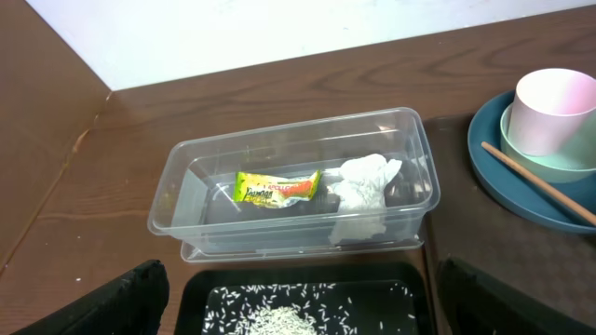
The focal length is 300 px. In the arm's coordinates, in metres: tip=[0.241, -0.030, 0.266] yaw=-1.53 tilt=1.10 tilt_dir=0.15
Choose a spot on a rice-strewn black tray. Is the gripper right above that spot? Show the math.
Rice-strewn black tray: pixel (384, 287)
Going straight down, the gripper lands: below the picture
Offset right in the picture ≈ 0.041 m
Offset up in the picture ≈ 0.064 m
Picture right, in the arm's axes = (cos(yaw), sin(yaw)) = (cos(-1.53), sin(-1.53)) = (0.041, -0.999)
Picture up, in the arm's axes = (-sin(yaw), cos(yaw)) = (0.999, 0.041)
Move = offset right × picture right + offset up × picture up = 0.041 × (0.041, -0.999) + 0.064 × (0.999, 0.041) = (0.066, -0.038) m
New position = tip + move = (0.241, -0.030) + (0.066, -0.038) = (0.307, -0.068) m
Length of the move = √(0.066² + (-0.038)²) = 0.076 m
Lined up (within 0.02 m)? 0.076 ≥ 0.02, so no
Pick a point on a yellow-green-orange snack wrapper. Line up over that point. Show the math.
Yellow-green-orange snack wrapper: pixel (274, 192)
Going straight down, the gripper lands: below the picture
Offset right in the picture ≈ -0.089 m
Offset up in the picture ≈ 0.195 m
Picture right, in the arm's axes = (cos(yaw), sin(yaw)) = (cos(-1.53), sin(-1.53)) = (0.041, -0.999)
Picture up, in the arm's axes = (-sin(yaw), cos(yaw)) = (0.999, 0.041)
Move = offset right × picture right + offset up × picture up = -0.089 × (0.041, -0.999) + 0.195 × (0.999, 0.041) = (0.191, 0.097) m
New position = tip + move = (0.241, -0.030) + (0.191, 0.097) = (0.432, 0.067) m
Length of the move = √(0.191² + 0.097²) = 0.214 m
Lined up before the move (within 0.02 m)? 0.214 ≥ 0.02, so no
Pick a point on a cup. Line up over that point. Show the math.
Cup: pixel (553, 107)
Going straight down, the gripper lands: below the picture
Offset right in the picture ≈ 0.256 m
Offset up in the picture ≈ 0.229 m
Picture right, in the arm's axes = (cos(yaw), sin(yaw)) = (cos(-1.53), sin(-1.53)) = (0.041, -0.999)
Picture up, in the arm's axes = (-sin(yaw), cos(yaw)) = (0.999, 0.041)
Move = offset right × picture right + offset up × picture up = 0.256 × (0.041, -0.999) + 0.229 × (0.999, 0.041) = (0.239, -0.246) m
New position = tip + move = (0.241, -0.030) + (0.239, -0.246) = (0.480, -0.276) m
Length of the move = √(0.239² + (-0.246)²) = 0.343 m
Lined up before the move (within 0.02 m)? 0.343 ≥ 0.02, so no
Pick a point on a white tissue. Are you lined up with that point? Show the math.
White tissue: pixel (367, 172)
Going straight down, the gripper lands: below the picture
Offset right in the picture ≈ 0.040 m
Offset up in the picture ≈ 0.201 m
Picture right, in the arm's axes = (cos(yaw), sin(yaw)) = (cos(-1.53), sin(-1.53)) = (0.041, -0.999)
Picture up, in the arm's axes = (-sin(yaw), cos(yaw)) = (0.999, 0.041)
Move = offset right × picture right + offset up × picture up = 0.040 × (0.041, -0.999) + 0.201 × (0.999, 0.041) = (0.202, -0.032) m
New position = tip + move = (0.241, -0.030) + (0.202, -0.032) = (0.443, -0.062) m
Length of the move = √(0.202² + (-0.032)²) = 0.205 m
Lined up (within 0.02 m)? 0.205 ≥ 0.02, so no
